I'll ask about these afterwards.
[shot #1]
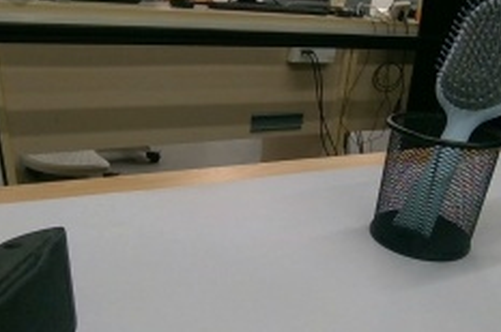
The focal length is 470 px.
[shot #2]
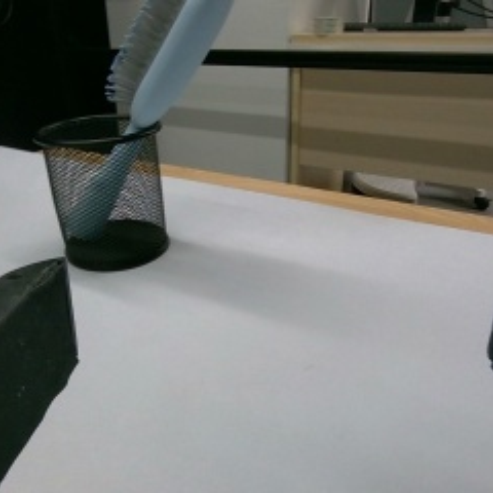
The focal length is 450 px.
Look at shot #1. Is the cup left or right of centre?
right

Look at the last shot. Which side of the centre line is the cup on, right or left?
left

